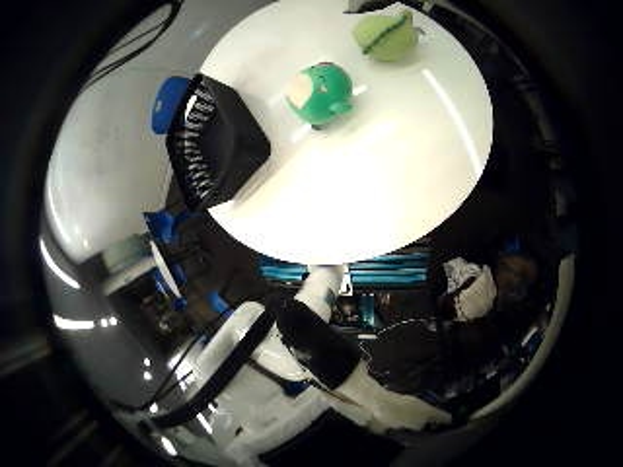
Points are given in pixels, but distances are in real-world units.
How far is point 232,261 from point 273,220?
6.463ft

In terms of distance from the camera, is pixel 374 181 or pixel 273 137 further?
pixel 273 137

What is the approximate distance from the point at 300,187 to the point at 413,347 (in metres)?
2.074

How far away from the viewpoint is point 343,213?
0.327 metres

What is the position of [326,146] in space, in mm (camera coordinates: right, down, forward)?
(39, -183, 293)

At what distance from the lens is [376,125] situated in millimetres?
237

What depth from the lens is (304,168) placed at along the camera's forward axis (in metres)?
0.328

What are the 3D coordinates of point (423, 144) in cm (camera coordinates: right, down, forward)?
(22.5, -16.7, 21.2)

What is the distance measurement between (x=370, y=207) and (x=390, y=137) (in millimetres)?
151

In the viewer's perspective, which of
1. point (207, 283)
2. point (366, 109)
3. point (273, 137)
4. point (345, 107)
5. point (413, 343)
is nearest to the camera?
point (345, 107)

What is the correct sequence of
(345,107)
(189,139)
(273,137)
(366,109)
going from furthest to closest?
(189,139)
(273,137)
(366,109)
(345,107)

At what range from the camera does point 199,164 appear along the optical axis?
1.446ft

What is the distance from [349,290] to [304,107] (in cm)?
49.7

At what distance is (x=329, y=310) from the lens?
0.960ft

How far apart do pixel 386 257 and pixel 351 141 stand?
0.313 m

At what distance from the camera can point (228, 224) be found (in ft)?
1.654

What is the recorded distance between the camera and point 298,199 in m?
0.361

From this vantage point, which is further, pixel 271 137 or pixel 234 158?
pixel 271 137

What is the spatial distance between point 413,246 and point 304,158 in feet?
1.188

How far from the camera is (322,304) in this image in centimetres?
28.5

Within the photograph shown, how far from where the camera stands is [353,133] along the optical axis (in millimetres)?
261

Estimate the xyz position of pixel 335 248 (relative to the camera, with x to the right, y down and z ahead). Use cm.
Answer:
(6.9, 4.4, 36.3)

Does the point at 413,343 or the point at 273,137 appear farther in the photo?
the point at 413,343
